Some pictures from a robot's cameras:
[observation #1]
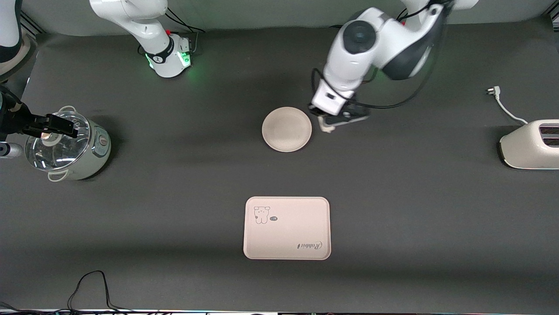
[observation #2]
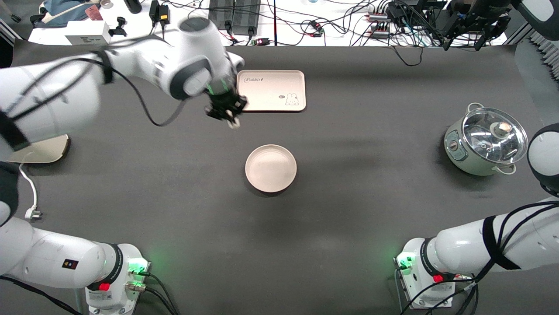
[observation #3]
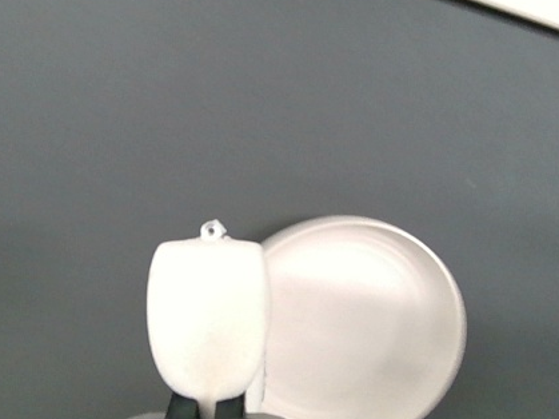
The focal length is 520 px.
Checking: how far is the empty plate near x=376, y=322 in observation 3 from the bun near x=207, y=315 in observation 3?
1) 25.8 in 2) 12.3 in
2) 12.3 in
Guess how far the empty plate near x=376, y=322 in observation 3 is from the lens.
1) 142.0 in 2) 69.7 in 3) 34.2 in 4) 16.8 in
4) 16.8 in
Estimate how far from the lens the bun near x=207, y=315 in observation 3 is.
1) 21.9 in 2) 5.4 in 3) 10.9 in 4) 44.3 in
2) 5.4 in
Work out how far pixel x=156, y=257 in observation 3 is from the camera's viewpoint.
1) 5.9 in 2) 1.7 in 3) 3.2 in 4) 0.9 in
1) 5.9 in
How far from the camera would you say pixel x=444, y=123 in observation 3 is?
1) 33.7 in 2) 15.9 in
2) 15.9 in
